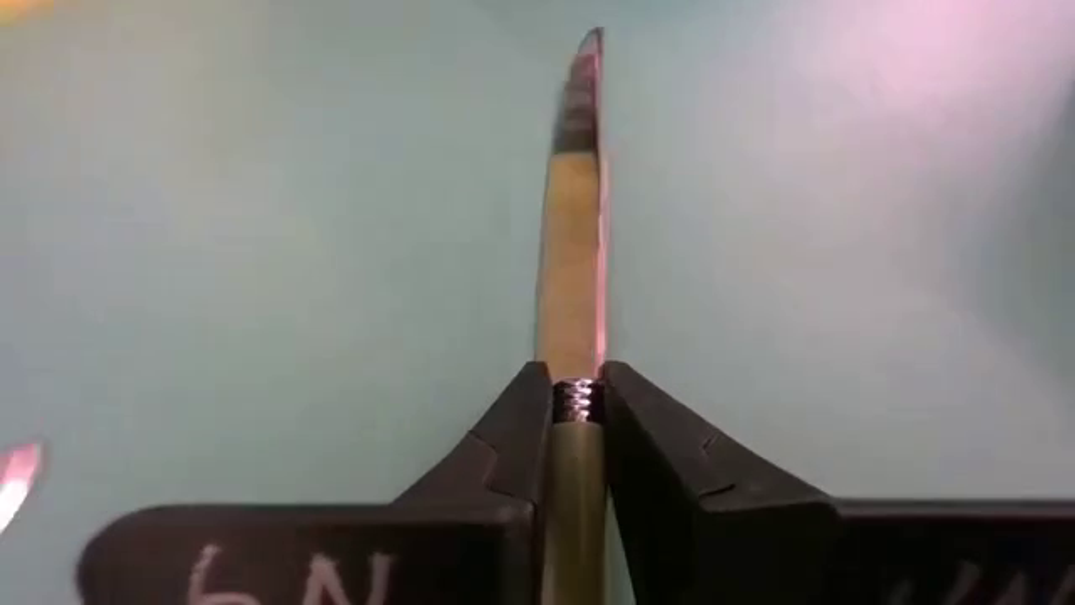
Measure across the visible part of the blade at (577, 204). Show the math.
Physical size ≈ 1.4 cm
Edges: (545, 204), (604, 205)
Apparent size = √((604 − 545)² + (205 − 204)²) = 59 px
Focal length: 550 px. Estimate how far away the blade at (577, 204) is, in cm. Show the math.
Depth = focal length × physical size / apparent size = 550 × 1.4 / 59 = 13.1 cm
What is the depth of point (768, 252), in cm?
12.4
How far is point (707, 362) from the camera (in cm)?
11.1
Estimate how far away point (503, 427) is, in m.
0.077
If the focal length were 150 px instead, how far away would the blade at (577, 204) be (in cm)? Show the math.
Depth = focal length × physical size / apparent size = 150 × 1.4 / 59 = 3.6 cm
